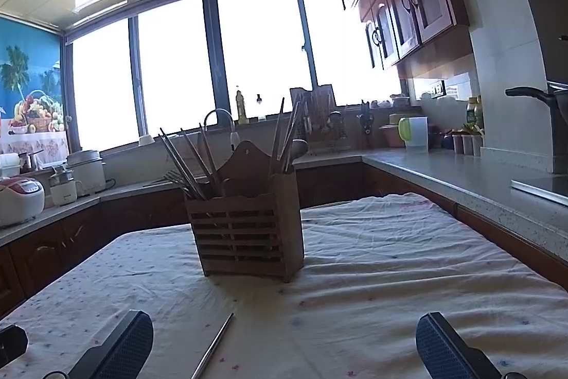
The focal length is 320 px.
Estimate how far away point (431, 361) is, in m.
0.090
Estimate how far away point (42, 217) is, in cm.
118.9
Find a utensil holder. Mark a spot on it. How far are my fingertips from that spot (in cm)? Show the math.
Where the fingertips would meet: pixel (285, 308), depth: about 12.9 cm
Utensil holder: pixel (243, 236), depth: about 41.4 cm
Forward = object depth - fingertip depth = 41.4 - 12.9 = 28.5 cm
Right of the fingertips: about -5.3 cm
Down from the fingertips: about -1.7 cm
Straight-line distance = sqrt(forward^2 + right^2 + down^2) = sqrt(28.5^2 + (-5.3)^2 + (-1.7)^2) = 29.0 cm
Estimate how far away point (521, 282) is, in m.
0.275
